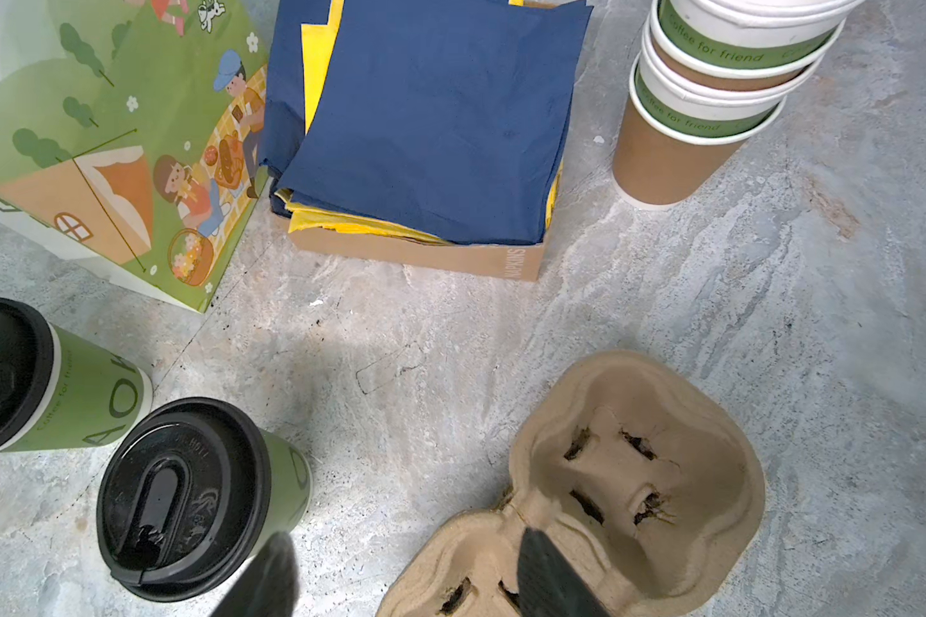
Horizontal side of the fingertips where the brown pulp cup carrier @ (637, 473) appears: right
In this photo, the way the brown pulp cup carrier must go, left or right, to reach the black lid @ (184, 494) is left.
